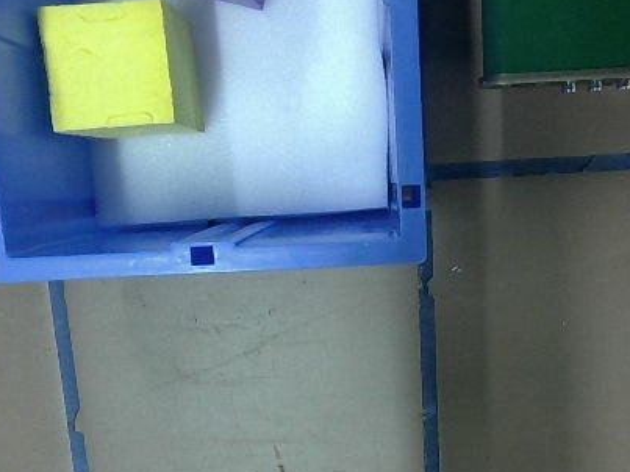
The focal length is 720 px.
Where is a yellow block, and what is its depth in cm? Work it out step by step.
Location: (119, 66)
Edges: (47, 75), (195, 63)
Span in pixels = √((195 - 47)² + (75 - 63)²) = 148 px
Physical span ≈ 7.7 cm
Distance = focal length × physical span / span in pixels = 720 × 7.7 / 148 = 37.5 cm
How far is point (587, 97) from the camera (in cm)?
43.4
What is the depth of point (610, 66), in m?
0.37
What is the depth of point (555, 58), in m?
0.37
